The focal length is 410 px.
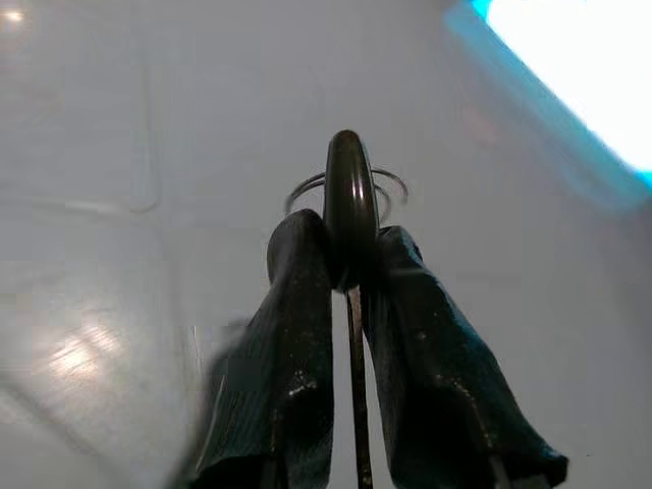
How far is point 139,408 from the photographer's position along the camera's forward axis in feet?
0.36

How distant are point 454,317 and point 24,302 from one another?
112 millimetres

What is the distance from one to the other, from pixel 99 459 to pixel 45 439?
1.3 cm

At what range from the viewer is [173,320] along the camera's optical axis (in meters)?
0.13

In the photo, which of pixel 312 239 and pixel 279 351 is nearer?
pixel 279 351

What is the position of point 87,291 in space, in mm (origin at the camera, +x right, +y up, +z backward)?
(-70, -15, -121)

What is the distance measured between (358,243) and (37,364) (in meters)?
0.09

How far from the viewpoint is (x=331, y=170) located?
0.306ft

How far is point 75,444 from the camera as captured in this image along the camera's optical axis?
0.331 ft

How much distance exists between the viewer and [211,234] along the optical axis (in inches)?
5.99

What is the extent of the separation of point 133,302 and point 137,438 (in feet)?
0.13

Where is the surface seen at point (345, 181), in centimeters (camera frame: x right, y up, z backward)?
(0.4, 1.3, -8.9)

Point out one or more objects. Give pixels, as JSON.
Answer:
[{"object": "thin metal ring", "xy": [393, 184]}]

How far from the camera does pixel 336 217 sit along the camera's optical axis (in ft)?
0.29

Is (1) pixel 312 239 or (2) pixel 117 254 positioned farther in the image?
(2) pixel 117 254

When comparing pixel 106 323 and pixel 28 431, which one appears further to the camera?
pixel 106 323

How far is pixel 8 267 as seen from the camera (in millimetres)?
114

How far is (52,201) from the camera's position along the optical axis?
0.427 ft
